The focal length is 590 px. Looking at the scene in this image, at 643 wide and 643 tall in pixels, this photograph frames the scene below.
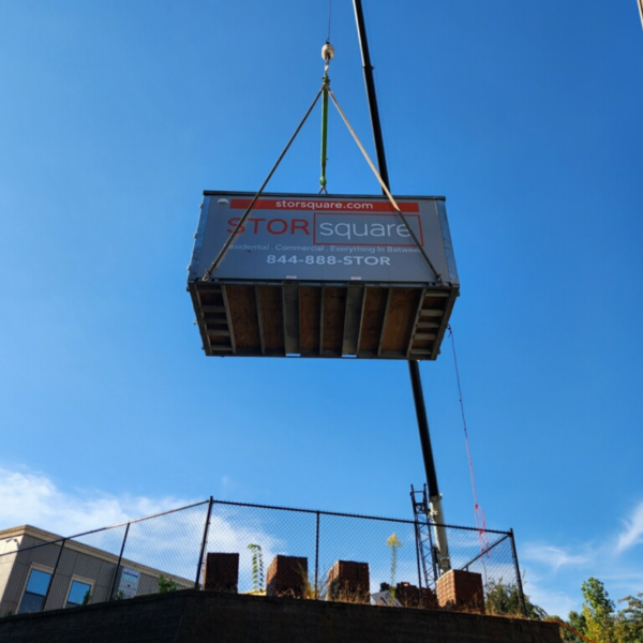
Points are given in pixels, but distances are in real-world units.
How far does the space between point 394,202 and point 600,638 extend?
3677 centimetres

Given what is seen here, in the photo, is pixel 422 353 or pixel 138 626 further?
pixel 422 353

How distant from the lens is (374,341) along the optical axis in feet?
39.7

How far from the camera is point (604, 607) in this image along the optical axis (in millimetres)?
49344

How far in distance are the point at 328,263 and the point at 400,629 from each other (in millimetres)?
6270

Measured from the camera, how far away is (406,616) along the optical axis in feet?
30.8

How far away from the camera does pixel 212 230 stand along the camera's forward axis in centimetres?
1170

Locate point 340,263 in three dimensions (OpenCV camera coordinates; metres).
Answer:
(0.35, -1.09, 10.98)

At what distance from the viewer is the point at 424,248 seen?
11375 millimetres

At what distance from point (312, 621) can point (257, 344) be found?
5.30m

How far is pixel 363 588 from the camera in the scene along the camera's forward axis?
386 inches

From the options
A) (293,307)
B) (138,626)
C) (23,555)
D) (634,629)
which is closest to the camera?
(138,626)

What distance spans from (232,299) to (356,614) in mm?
5757

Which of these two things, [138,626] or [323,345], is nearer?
[138,626]

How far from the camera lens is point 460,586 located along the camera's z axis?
10094mm

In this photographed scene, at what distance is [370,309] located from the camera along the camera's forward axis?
11.3 m

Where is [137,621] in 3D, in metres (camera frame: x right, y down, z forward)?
(-2.88, 4.69, 9.22)

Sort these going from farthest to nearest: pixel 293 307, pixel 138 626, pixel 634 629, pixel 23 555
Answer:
pixel 634 629 → pixel 23 555 → pixel 293 307 → pixel 138 626

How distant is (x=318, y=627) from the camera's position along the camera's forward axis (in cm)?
904

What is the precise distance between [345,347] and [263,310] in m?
1.97

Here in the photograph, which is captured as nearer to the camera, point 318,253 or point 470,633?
point 470,633

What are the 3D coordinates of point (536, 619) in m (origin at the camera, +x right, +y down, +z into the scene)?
(3.60, 5.00, 9.86)

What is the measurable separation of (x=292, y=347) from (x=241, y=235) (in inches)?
98.6
